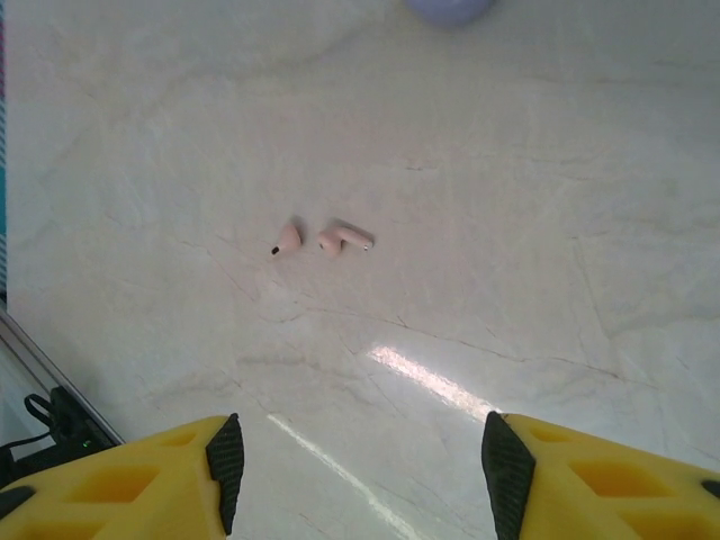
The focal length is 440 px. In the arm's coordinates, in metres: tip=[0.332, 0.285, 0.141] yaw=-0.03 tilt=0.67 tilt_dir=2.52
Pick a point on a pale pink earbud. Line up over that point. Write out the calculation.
Pale pink earbud: at (331, 239)
Spot straight below the gripper: (515, 323)
Error right in the image: about -0.095 m
Error up in the image: about 0.038 m
Image right, in the arm's axes = (cos(yaw), sin(yaw)) = (cos(-0.03), sin(-0.03)) = (1.000, -0.030)
Image up, in the arm's axes = (-sin(yaw), cos(yaw)) = (0.030, 1.000)
Move = error right * image right + error up * image up = -0.095 * (1.000, -0.030) + 0.038 * (0.030, 1.000) = (-0.094, 0.041) m
Goal = tip + move = (0.332, 0.285) + (-0.094, 0.041) = (0.238, 0.326) m
Distance to move = sqrt((-0.094)^2 + 0.041^2) = 0.103 m
Lined up before the move (within 0.02 m)? 0.103 >= 0.02, so no
